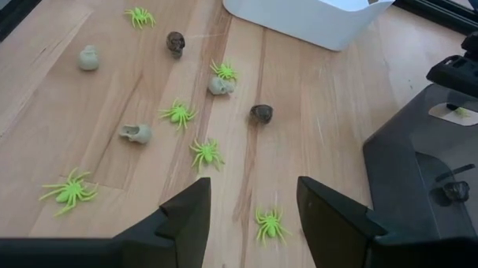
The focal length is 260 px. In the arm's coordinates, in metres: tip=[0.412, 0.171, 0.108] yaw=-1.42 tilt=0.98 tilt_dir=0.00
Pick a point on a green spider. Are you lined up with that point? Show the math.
Green spider: at (72, 191)
Spot straight below the gripper: (212, 241)
Offset right in the picture: about -0.101 m
Offset up in the picture: about 0.023 m
Picture right, in the arm's axes = (cos(yaw), sin(yaw)) = (cos(-1.42), sin(-1.42)) = (0.150, -0.989)
Picture up, in the arm's axes = (-sin(yaw), cos(yaw)) = (0.989, 0.150)
Move = offset right * picture right + offset up * picture up = -0.101 * (0.150, -0.989) + 0.023 * (0.989, 0.150) = (0.008, 0.103) m
New position = tip + move = (0.412, 0.171) + (0.008, 0.103) = (0.420, 0.274) m
Length of the move = sqrt(0.008^2 + 0.103^2) = 0.103 m
Lined up (within 0.02 m)? 0.103 >= 0.02, so no
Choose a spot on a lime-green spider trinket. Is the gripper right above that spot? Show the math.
Lime-green spider trinket: at (271, 228)
Spot straight below the gripper: (212, 241)
Offset right in the picture: about 0.046 m
Offset up in the picture: about 0.012 m
Picture right, in the arm's axes = (cos(yaw), sin(yaw)) = (cos(-1.42), sin(-1.42)) = (0.150, -0.989)
Picture up, in the arm's axes = (-sin(yaw), cos(yaw)) = (0.989, 0.150)
Move = offset right * picture right + offset up * picture up = 0.046 * (0.150, -0.989) + 0.012 * (0.989, 0.150) = (0.019, -0.044) m
New position = tip + move = (0.412, 0.171) + (0.019, -0.044) = (0.431, 0.127) m
Length of the move = sqrt(0.019^2 + (-0.044)^2) = 0.048 m
Lined up (within 0.02 m)? 0.048 >= 0.02, so no
